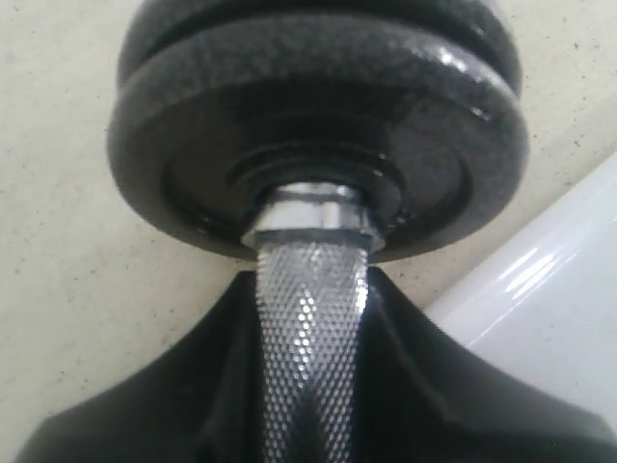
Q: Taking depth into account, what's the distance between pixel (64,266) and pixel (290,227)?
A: 0.107 m
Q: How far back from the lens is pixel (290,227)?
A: 0.092 m
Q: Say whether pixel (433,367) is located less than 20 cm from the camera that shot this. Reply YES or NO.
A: YES
